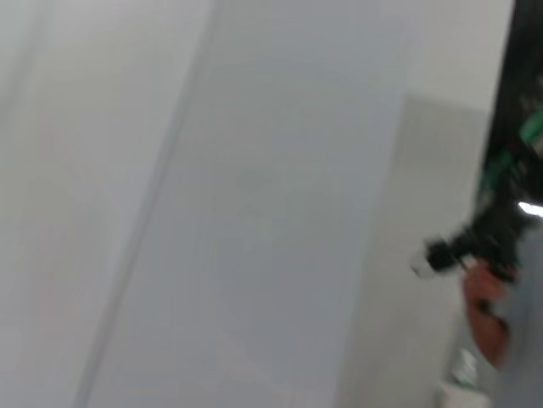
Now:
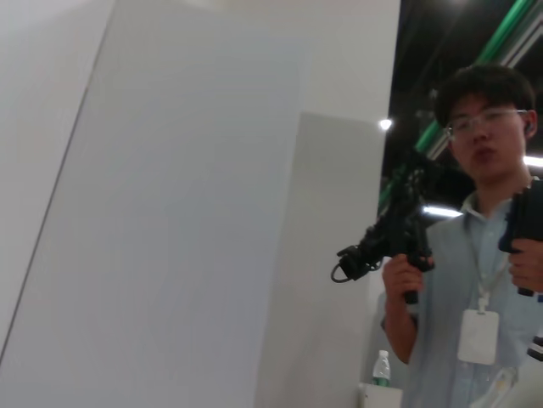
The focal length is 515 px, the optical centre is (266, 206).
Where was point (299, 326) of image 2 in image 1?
[380, 316]
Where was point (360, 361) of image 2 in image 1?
[441, 359]
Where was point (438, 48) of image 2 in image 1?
out of view
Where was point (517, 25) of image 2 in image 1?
out of view
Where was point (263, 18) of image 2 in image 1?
out of view
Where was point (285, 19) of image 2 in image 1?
out of view
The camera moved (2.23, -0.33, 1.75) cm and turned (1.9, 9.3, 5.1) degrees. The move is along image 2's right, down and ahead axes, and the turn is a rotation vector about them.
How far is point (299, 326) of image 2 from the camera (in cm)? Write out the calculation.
In image 1: (380, 316)
Lens distortion: small
Corrected for the turn = (380, 316) rotated by (-1.9, -9.3, -5.1) degrees = (305, 324)
Disparity in x = 305 - 299 = 6 px, too small to triangulate
Estimated depth ≈ 182.5 cm
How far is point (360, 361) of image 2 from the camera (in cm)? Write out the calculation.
In image 1: (441, 359)
Lens distortion: small
Corrected for the turn = (441, 359) rotated by (-1.9, -9.3, -5.1) degrees = (366, 359)
Disparity in x = 366 - 360 = 6 px, too small to triangulate
Estimated depth ≈ 183.3 cm
